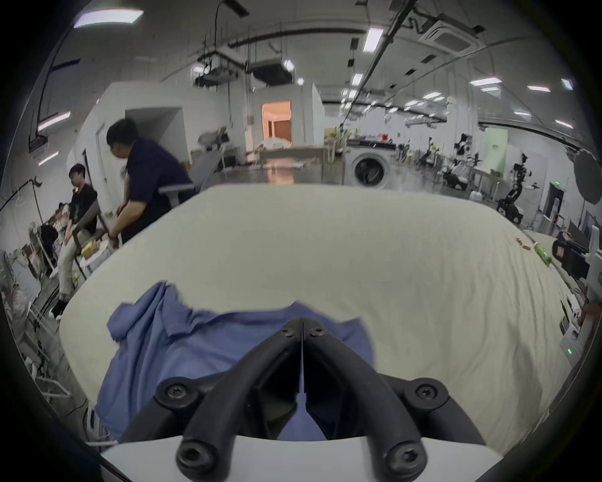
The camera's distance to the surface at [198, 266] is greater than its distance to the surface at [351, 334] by 5.8 inches.
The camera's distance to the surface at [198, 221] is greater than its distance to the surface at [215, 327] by 14.2 inches.
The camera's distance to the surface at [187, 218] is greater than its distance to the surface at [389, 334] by 15.8 inches.
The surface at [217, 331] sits 9.6 inches from the camera.
